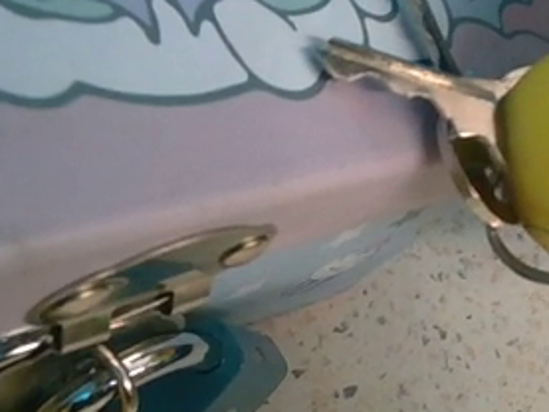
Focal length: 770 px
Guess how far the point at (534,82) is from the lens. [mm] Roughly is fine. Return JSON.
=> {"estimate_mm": 71}
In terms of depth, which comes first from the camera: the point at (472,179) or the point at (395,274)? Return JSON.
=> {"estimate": "point at (472,179)"}
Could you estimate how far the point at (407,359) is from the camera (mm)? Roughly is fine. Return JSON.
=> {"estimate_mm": 161}
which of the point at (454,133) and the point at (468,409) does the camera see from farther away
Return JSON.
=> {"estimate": "point at (468,409)"}
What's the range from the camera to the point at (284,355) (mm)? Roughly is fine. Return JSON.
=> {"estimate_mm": 146}
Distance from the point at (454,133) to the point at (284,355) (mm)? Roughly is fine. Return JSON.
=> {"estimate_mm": 82}
